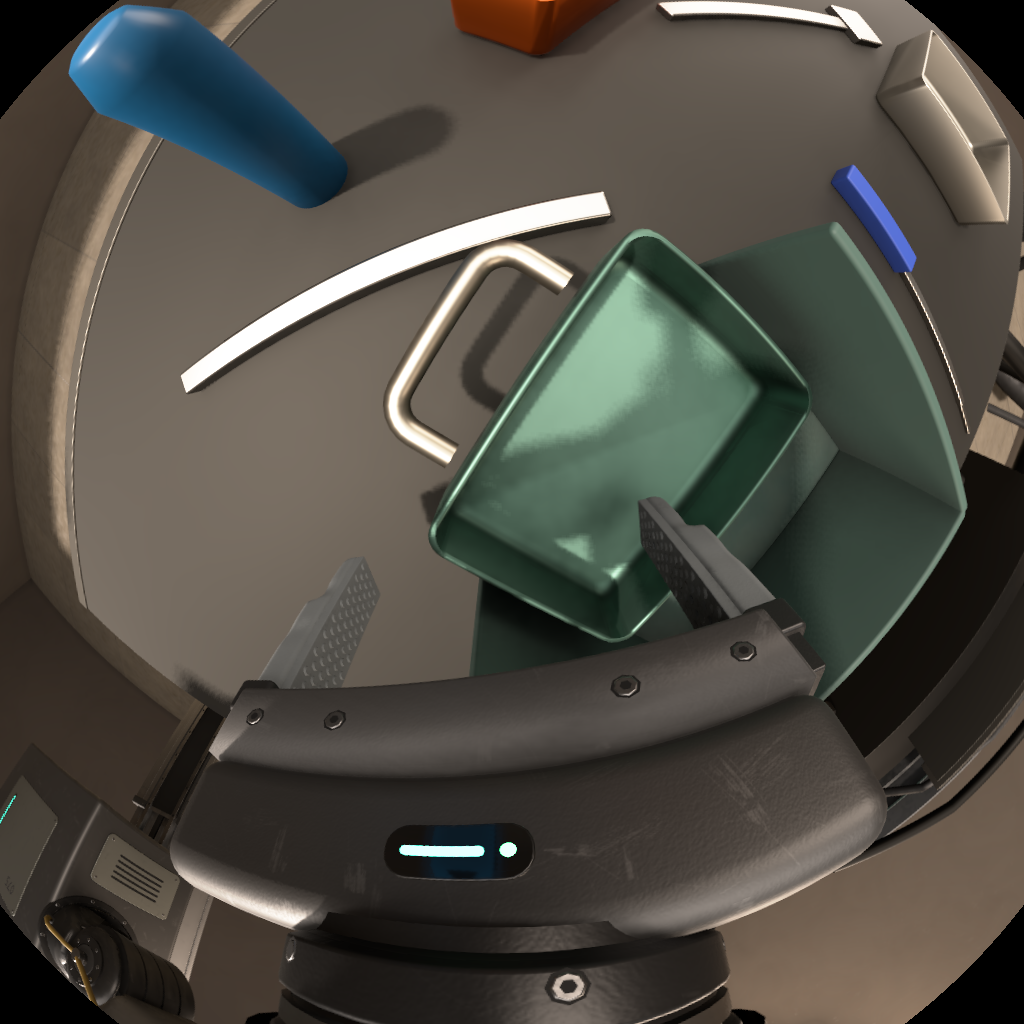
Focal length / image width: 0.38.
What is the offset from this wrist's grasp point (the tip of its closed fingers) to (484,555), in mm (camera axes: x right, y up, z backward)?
(-7, -2, -7)

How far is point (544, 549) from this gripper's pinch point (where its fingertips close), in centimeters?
3.8

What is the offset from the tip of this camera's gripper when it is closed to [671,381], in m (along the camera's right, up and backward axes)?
(0.074, 0.072, -0.001)

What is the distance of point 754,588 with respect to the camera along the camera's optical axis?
82mm

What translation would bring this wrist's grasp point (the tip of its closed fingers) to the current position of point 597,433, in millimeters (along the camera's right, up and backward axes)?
(41, 49, -11)

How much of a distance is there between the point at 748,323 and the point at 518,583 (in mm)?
134

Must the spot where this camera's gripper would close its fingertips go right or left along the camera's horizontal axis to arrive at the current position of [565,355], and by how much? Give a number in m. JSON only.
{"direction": "right", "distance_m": 0.026}

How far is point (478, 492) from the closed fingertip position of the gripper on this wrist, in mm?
34

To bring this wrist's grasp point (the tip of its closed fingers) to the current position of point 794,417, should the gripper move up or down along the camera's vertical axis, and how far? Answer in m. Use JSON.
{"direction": "up", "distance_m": 0.054}

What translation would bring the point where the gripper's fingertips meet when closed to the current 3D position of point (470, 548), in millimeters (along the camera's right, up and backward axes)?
(-13, 1, -5)

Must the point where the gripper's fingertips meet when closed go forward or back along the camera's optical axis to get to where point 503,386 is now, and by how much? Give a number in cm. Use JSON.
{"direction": "forward", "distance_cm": 2.6}

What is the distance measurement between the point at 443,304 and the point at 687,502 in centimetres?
13.6

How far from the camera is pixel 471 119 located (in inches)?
4.75

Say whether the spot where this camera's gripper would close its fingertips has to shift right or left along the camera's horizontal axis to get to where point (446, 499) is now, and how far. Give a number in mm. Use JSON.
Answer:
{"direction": "left", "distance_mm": 19}

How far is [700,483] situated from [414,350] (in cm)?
13.7

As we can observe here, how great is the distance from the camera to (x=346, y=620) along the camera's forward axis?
12.5cm

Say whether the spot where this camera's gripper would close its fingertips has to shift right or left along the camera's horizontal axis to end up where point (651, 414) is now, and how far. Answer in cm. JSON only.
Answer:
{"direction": "right", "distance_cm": 6.5}

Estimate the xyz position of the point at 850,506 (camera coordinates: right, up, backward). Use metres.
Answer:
(0.189, 0.003, -0.159)

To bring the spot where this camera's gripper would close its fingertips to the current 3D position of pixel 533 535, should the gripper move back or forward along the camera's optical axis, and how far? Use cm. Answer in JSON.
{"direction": "forward", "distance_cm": 3.0}

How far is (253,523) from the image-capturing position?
0.672 ft
